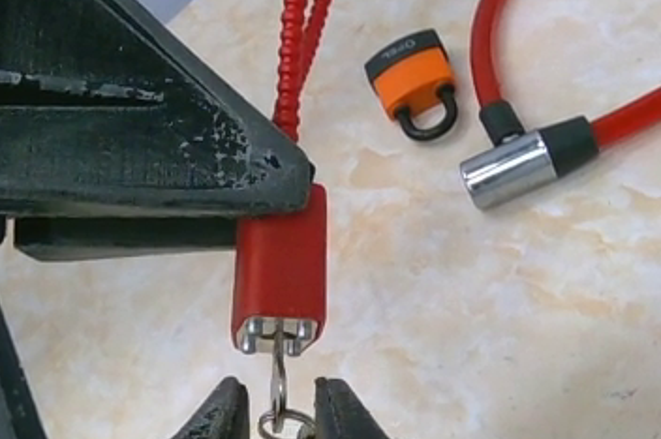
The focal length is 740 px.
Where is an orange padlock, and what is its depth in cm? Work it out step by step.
Position in the image: (410, 75)
Opposite edges: (384, 105), (451, 71)
Apparent size = √((451 − 384)² + (105 − 71)²) = 75 px
True size ≈ 4.0 cm
Depth = focal length × true size ÷ apparent size = 740 × 4.0 ÷ 75 = 39.5 cm
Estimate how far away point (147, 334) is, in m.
0.432
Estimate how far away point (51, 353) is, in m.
0.469
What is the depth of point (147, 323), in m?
0.438
